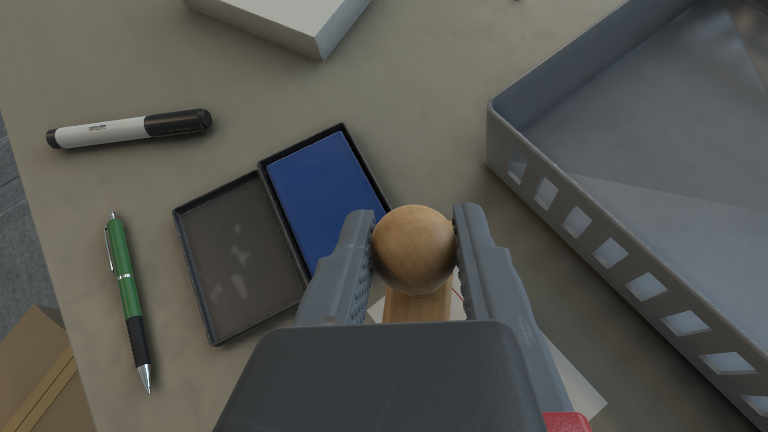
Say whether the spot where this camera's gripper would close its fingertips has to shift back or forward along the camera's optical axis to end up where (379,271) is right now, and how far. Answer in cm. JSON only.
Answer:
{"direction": "back", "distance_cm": 2.5}

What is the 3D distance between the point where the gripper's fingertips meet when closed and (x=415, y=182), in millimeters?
137

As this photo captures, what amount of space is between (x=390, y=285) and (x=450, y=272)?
0.070 ft

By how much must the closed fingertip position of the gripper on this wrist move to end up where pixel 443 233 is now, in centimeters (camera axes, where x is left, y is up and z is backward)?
(-0.8, -0.2, 2.9)

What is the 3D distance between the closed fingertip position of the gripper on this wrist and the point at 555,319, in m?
0.139

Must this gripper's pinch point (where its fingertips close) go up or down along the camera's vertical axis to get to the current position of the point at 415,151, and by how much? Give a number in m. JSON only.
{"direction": "up", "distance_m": 0.052}

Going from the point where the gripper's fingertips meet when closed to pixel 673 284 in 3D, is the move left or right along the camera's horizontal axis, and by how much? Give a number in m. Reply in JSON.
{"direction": "right", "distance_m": 0.125}

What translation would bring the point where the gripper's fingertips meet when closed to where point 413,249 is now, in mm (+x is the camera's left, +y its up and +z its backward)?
(3, -7, 33)

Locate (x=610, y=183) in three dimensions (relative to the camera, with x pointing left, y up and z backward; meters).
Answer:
(-0.152, 0.022, -0.279)

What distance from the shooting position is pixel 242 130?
0.339 metres

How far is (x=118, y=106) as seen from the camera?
366mm

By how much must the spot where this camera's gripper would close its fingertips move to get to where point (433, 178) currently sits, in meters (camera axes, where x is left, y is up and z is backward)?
(-0.024, 0.031, -0.133)

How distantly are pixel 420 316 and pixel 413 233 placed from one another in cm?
6.3

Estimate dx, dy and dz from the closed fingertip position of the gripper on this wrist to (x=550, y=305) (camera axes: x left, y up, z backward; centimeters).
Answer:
(-9.1, -5.2, -8.9)

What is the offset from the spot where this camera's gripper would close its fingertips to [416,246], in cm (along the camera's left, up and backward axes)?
(0.2, -0.6, 3.3)

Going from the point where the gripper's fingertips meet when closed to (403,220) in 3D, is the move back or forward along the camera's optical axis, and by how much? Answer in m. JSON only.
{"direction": "back", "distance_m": 0.028}

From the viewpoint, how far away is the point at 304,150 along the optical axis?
307 mm

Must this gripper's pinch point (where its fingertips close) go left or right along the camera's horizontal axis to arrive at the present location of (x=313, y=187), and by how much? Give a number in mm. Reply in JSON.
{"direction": "left", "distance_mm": 62}

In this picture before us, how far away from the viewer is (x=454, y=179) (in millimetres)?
298
